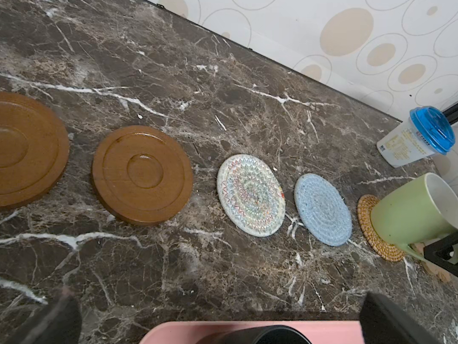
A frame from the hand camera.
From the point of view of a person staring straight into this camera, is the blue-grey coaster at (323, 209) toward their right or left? left
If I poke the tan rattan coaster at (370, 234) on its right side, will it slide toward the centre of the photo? yes
